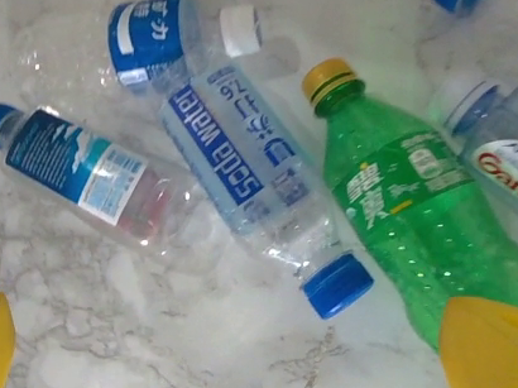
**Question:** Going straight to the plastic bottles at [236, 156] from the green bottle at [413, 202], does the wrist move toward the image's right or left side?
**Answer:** left

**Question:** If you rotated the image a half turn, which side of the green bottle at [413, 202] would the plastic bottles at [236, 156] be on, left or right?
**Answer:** right

